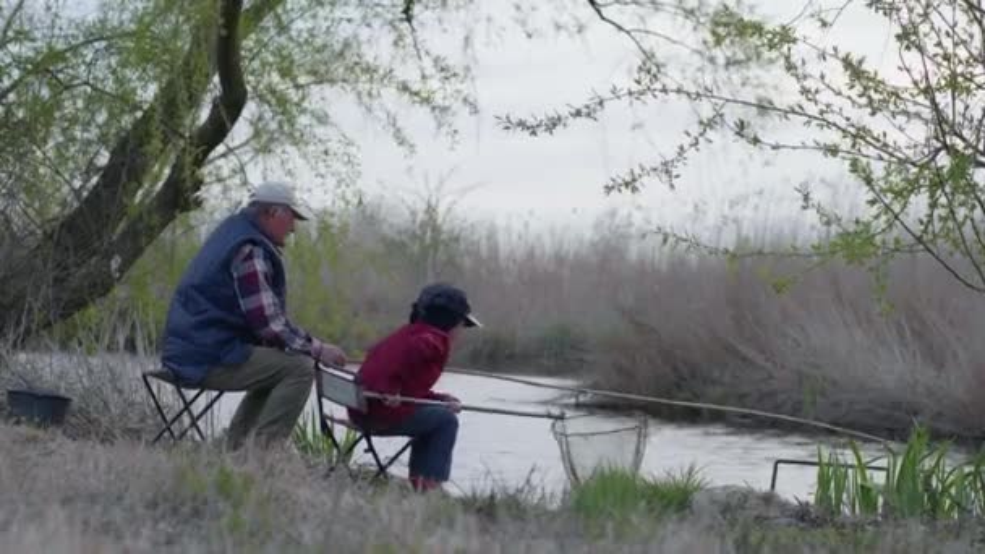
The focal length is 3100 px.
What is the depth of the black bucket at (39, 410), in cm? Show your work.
Edges: (6, 395), (71, 404)
Actual span ~ 34.1 cm
Apparent span = sqrt((71 - 6)**2 + (404 - 395)**2) = 66 px
Depth = focal length * actual span / apparent span = 3100 * 34.1 / 66 = 1601.7 cm
